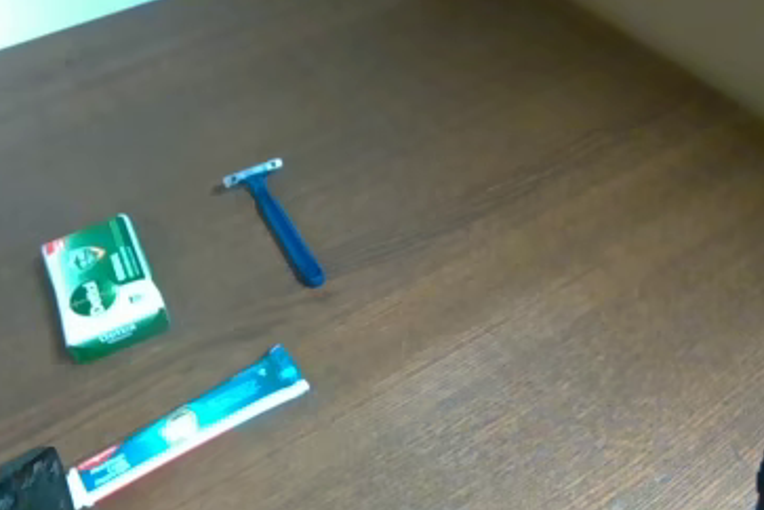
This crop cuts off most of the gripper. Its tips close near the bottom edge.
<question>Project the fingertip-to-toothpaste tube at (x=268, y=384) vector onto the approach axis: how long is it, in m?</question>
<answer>Approx. 0.242 metres.</answer>
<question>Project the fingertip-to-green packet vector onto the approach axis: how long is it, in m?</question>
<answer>Approx. 0.276 metres.</answer>
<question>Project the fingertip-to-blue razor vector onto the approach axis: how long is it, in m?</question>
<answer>Approx. 0.400 metres.</answer>
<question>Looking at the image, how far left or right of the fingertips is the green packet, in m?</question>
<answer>About 0.170 metres left, I think.</answer>
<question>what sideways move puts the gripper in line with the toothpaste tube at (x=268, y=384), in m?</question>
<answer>Maybe 0.073 metres left.</answer>
